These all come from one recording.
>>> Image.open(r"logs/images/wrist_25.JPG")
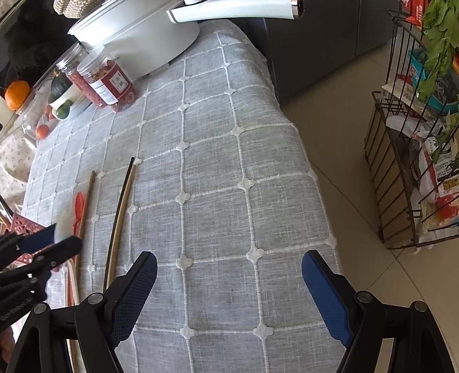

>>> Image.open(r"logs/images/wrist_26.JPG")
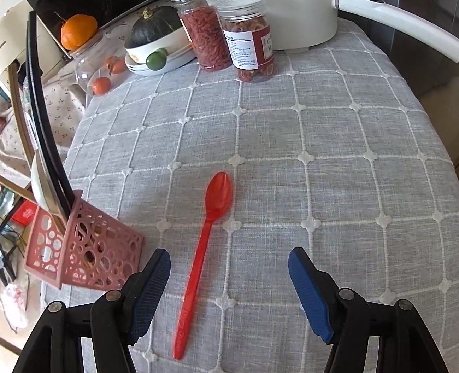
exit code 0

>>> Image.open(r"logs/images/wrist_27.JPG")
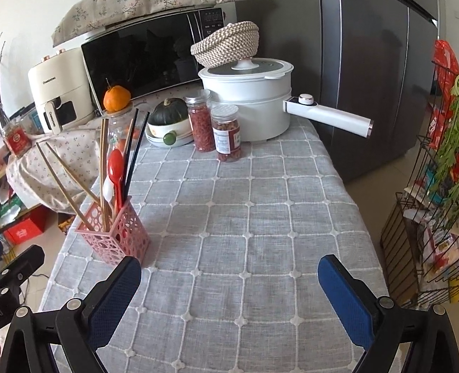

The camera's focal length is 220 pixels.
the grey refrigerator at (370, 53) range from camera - 45.1 cm.
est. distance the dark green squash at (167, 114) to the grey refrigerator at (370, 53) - 61.4 cm.
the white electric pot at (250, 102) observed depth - 45.4 cm.
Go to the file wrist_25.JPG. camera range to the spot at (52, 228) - 16.9 cm.
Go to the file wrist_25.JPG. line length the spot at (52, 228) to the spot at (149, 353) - 16.7 cm.
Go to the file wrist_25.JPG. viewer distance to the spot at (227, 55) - 32.0 cm.
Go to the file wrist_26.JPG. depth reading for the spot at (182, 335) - 16.3 cm.
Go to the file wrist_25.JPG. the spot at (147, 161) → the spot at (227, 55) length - 22.0 cm.
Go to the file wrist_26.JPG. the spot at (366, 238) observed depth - 16.2 cm.
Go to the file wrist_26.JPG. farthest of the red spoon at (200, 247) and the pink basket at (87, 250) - The red spoon.
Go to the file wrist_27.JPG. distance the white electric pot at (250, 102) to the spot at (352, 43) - 34.3 cm.
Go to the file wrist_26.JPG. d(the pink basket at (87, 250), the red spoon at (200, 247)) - 10.1 cm.
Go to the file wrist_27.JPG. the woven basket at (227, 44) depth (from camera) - 41.2 cm.
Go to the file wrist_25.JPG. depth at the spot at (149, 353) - 17.0 cm.
